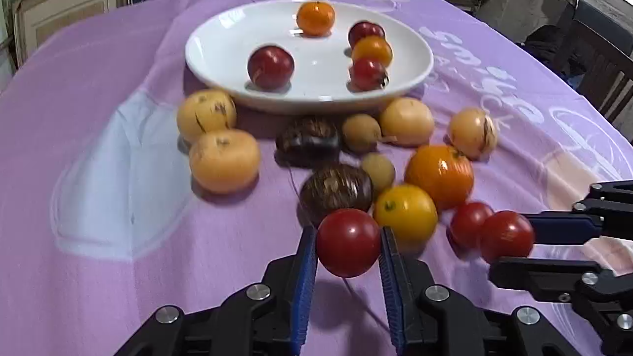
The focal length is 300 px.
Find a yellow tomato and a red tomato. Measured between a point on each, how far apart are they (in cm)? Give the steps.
Yellow tomato: at (405, 215), depth ≈ 15.3 cm
Red tomato: at (348, 248), depth ≈ 10.7 cm
Offset across the image ≈ 3.0 cm
Depth offset = 15.3 - 10.7 = 4.6 cm
Distance = √(offset across the image² + depth offset²) = √(3.0² + 4.6²) = 5.5 cm
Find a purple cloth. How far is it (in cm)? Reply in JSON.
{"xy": [99, 266], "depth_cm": 12.3}
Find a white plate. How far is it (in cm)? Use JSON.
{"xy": [229, 43], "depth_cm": 31.0}
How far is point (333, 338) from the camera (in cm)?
13.2
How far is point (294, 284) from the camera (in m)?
0.09
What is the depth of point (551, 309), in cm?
15.0
